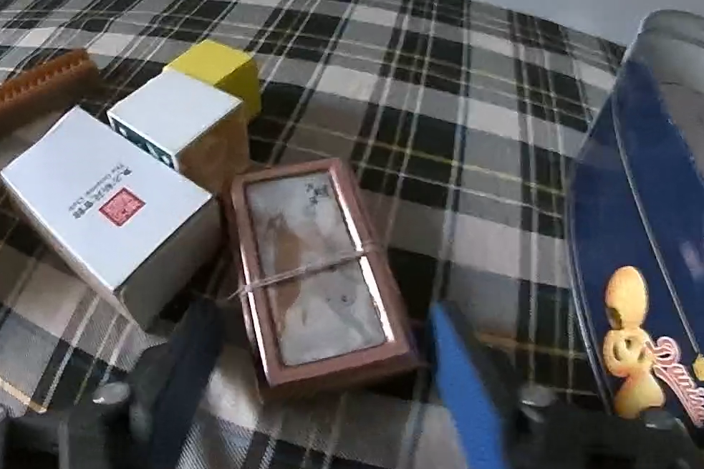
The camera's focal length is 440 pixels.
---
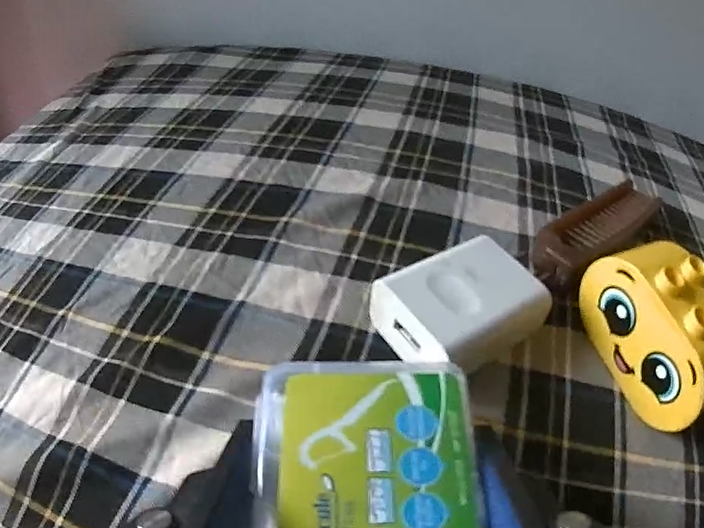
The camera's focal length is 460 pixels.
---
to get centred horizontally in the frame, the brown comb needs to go left.
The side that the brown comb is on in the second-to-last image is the left.
